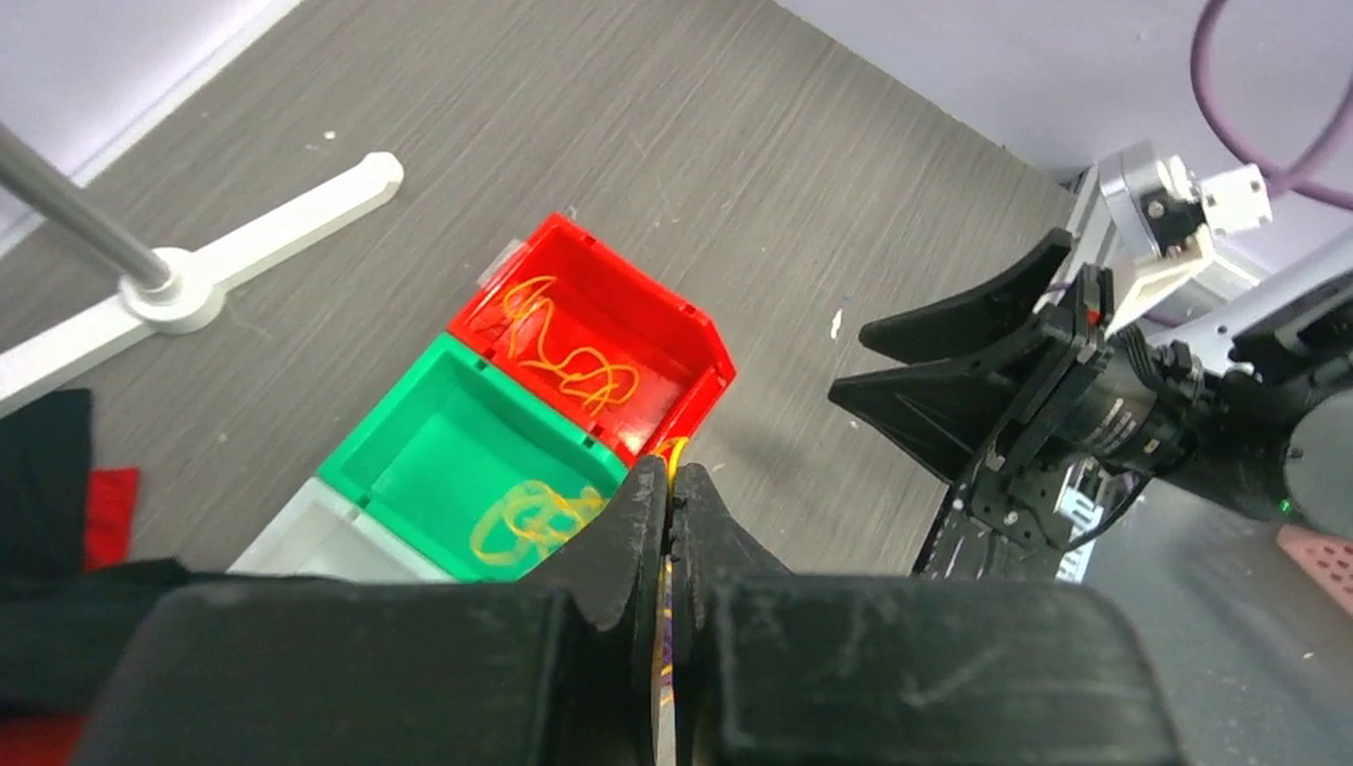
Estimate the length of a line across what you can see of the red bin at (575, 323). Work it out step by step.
True size ~ 18.2 cm
Edge pixels: (501, 267), (704, 417)
Size in pixels = sqrt((704 - 501)**2 + (417 - 267)**2) = 252 px
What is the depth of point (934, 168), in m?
0.680
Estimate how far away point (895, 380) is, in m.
0.344
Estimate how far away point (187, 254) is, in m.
0.493
